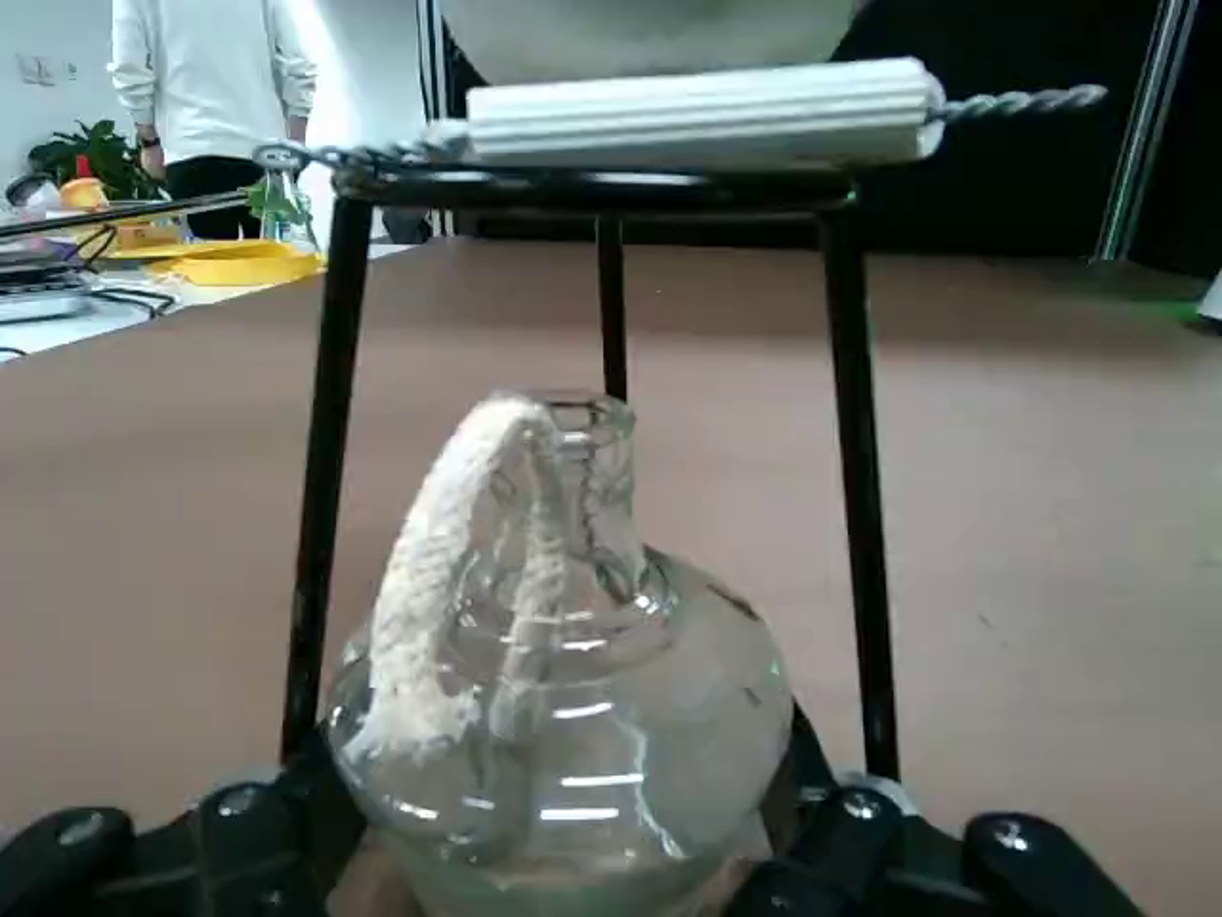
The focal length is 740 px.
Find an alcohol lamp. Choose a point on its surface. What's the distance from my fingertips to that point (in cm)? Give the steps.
Where the fingertips would meet: pixel (575, 709), depth ≈ 15.6 cm
Alcohol lamp: pixel (575, 747), depth ≈ 10.4 cm
Ahead = object depth − fingertip depth = 10.4 − 15.6 = -5.2 cm
Right of the fingertips ≈ 0.3 cm
Down from the fingertips ≈ -1.1 cm
Total distance = √(ahead² + right² + down²) = √((-5.2)² + 0.3² + (-1.1)²) = 5.3 cm
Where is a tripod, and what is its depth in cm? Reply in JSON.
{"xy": [860, 497], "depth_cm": 10.8}
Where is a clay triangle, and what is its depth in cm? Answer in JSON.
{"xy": [707, 115], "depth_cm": 9.0}
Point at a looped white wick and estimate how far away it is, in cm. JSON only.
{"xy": [430, 595], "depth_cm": 10.5}
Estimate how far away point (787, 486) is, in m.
0.322
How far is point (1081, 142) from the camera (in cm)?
119.1
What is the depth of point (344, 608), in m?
0.226
